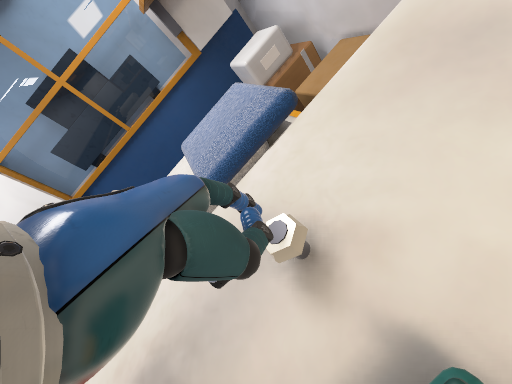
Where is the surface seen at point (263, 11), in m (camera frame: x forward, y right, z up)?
(1.906, 0.065, 1.566)

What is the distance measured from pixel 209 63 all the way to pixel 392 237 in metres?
2.335

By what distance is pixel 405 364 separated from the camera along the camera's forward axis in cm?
16.4

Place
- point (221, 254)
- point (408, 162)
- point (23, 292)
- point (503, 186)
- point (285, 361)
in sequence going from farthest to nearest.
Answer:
1. point (408, 162)
2. point (285, 361)
3. point (503, 186)
4. point (221, 254)
5. point (23, 292)

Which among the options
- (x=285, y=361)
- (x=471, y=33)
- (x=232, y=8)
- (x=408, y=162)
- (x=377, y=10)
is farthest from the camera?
(x=232, y=8)

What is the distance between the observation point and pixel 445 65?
277 mm

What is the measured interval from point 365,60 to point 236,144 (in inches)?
20.12

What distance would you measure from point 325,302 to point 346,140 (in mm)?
217

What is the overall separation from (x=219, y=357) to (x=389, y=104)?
0.393m

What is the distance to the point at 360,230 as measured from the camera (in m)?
0.237

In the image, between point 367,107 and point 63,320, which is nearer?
point 63,320

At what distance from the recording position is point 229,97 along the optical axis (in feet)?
3.776

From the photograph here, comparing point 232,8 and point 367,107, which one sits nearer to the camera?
point 367,107

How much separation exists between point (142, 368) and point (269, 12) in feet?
7.759

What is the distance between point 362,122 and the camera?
0.315 metres

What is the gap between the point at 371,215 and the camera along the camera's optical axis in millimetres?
238

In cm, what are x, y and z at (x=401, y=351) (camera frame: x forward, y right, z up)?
(16.9, 11.2, -12.3)

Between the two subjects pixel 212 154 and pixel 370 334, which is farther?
pixel 212 154

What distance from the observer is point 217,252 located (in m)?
0.090

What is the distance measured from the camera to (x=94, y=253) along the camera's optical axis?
5.4cm

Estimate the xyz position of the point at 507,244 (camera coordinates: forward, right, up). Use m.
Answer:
(0.163, 0.186, -0.039)

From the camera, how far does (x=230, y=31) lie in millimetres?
2046

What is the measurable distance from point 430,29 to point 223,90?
2.163 meters
